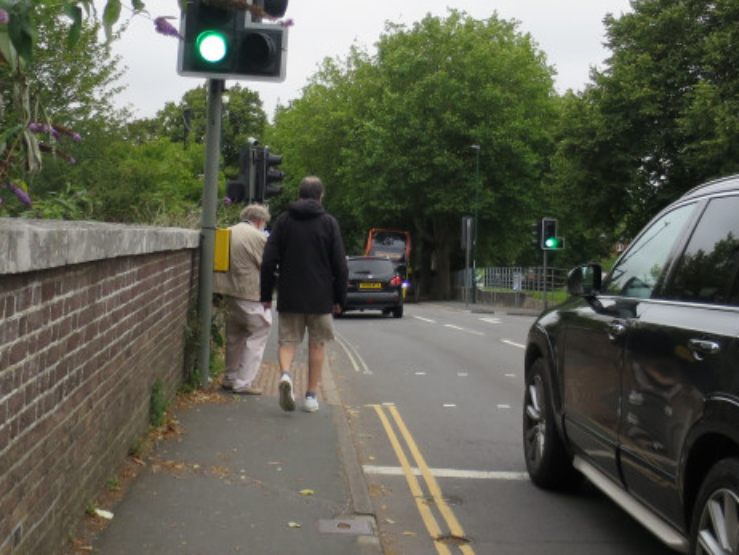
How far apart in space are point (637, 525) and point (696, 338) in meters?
2.29

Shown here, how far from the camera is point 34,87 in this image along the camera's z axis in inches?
195

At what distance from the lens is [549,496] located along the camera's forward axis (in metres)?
7.20

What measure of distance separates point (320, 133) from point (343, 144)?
226 centimetres

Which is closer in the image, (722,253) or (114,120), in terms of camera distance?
(722,253)

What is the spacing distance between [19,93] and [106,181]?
8809mm

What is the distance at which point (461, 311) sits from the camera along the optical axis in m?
40.5

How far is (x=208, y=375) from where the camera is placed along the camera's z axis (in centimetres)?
1069

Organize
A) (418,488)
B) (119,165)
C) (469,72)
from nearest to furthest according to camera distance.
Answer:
1. (418,488)
2. (119,165)
3. (469,72)

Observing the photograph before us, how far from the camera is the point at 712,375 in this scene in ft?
14.1

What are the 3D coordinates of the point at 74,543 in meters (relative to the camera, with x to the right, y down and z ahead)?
(-1.37, 1.23, 5.22)

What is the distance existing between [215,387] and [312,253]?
6.52 feet

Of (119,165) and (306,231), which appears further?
(119,165)

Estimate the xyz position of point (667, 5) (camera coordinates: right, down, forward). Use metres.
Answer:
(9.67, -8.84, 36.33)

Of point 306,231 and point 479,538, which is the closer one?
point 479,538

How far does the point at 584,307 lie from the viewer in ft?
21.4

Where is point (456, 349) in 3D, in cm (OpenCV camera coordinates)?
(145, 119, 1886)

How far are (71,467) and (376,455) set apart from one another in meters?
3.65

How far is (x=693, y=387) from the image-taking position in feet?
14.7

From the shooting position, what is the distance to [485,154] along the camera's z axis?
55.1m

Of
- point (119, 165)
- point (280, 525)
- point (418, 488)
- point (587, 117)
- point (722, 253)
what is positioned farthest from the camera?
point (587, 117)

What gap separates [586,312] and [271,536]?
2152mm

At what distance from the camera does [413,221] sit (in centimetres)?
6122
